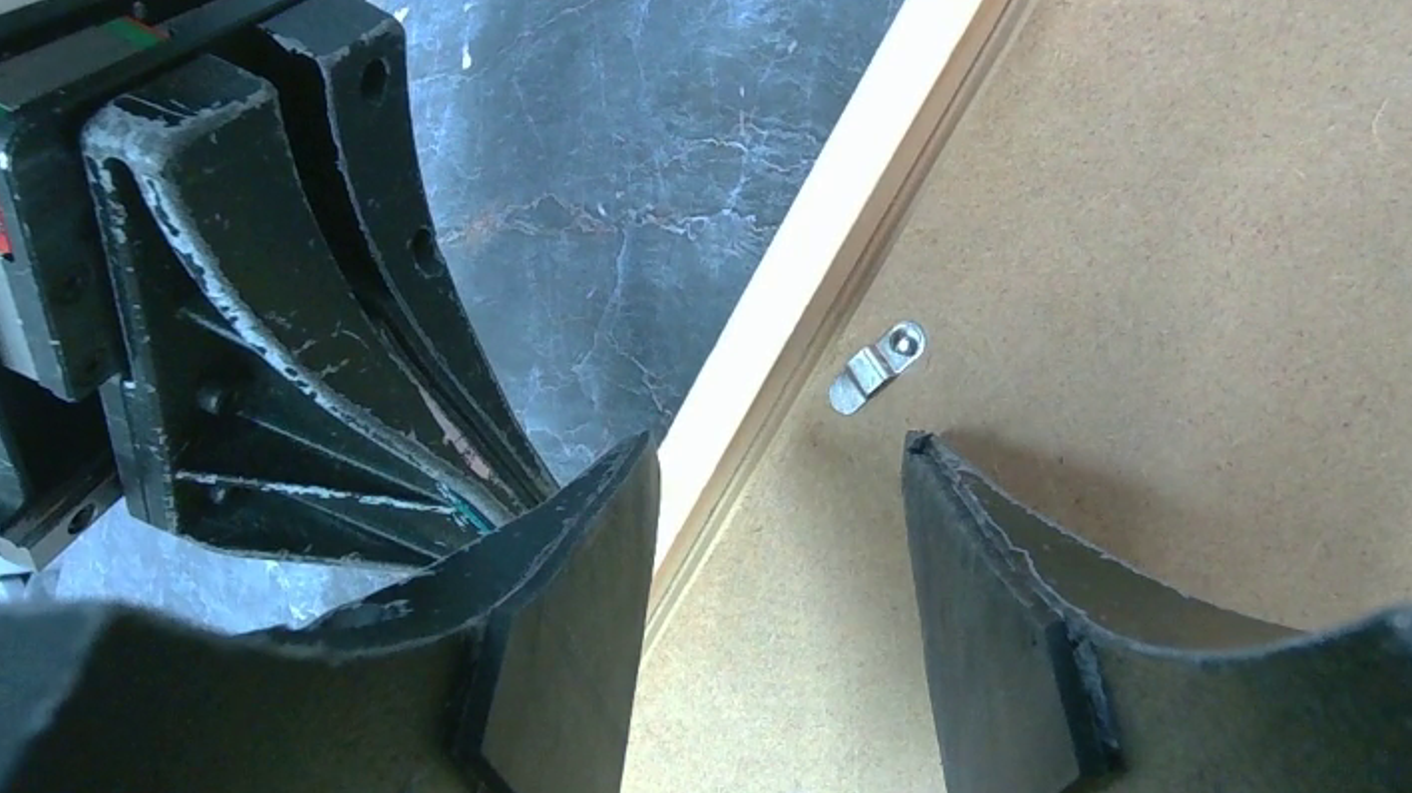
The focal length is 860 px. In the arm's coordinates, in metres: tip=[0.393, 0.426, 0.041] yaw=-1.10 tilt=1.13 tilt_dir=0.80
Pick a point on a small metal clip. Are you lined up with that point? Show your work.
Small metal clip: at (878, 361)
Going straight down, the gripper lands at: (854, 456)
Offset right in the image ≈ 0.007 m
Offset up in the image ≈ 0.019 m
Image right, in the arm's axes = (cos(yaw), sin(yaw)) = (cos(-1.10), sin(-1.10)) = (0.454, -0.891)
Image up, in the arm's axes = (-sin(yaw), cos(yaw)) = (0.891, 0.454)
Move = offset right × image right + offset up × image up = 0.007 × (0.454, -0.891) + 0.019 × (0.891, 0.454) = (0.020, 0.002) m
Goal = tip + move = (0.393, 0.426) + (0.020, 0.002) = (0.413, 0.428) m
Distance to move = √(0.020² + 0.002²) = 0.02010 m
Lined up (within 0.02 m)? 0.02010 ≥ 0.02, so no
